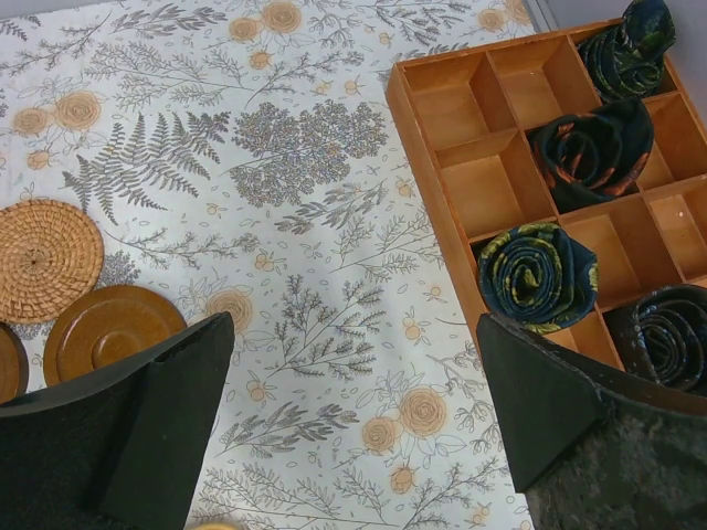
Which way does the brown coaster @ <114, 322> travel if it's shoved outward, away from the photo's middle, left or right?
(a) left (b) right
a
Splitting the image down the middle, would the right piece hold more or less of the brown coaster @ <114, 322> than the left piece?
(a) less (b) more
a
